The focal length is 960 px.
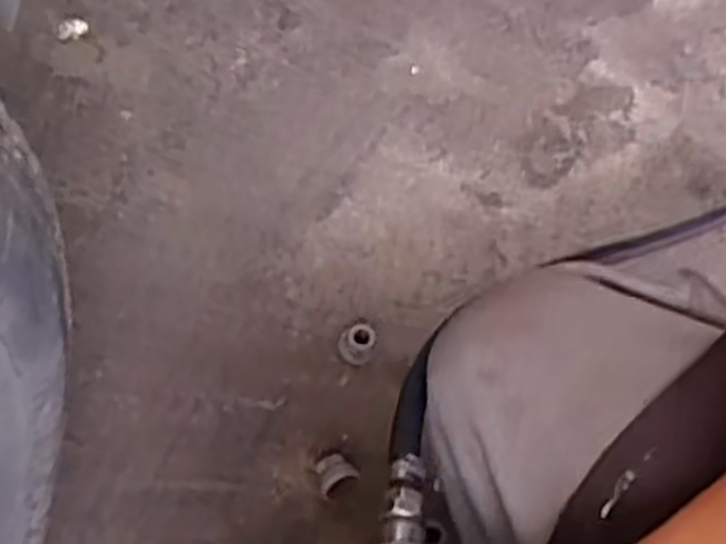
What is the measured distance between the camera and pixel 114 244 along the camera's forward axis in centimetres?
80.8

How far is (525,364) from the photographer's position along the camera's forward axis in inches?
17.89

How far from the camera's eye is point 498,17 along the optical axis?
975mm

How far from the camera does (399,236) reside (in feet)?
2.816

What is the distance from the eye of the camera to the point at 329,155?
2.883 ft

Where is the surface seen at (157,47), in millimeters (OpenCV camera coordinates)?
(-201, -219, 922)

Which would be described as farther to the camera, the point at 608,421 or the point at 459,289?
the point at 459,289

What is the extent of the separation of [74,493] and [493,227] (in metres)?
0.414

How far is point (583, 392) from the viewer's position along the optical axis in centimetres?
44.2

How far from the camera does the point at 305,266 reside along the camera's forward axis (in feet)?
2.681

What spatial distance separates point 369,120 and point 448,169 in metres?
0.087

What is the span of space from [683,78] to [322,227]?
0.394 metres

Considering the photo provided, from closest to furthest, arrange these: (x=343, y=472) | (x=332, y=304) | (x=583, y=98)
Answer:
(x=343, y=472)
(x=332, y=304)
(x=583, y=98)

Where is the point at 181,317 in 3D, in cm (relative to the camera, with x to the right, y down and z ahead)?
(-14.7, 3.7, 77.4)

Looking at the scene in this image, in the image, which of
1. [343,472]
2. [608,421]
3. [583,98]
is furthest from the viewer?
[583,98]

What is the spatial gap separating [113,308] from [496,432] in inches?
16.60

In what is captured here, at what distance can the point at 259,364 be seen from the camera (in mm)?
775

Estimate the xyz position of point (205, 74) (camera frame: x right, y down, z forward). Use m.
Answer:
(-0.152, -0.190, 0.913)

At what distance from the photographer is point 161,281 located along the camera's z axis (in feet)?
2.665

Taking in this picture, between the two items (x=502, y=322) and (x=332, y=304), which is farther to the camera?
(x=332, y=304)

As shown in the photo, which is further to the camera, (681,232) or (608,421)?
(681,232)

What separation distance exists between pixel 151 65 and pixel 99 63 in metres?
0.048

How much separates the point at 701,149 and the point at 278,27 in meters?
0.426
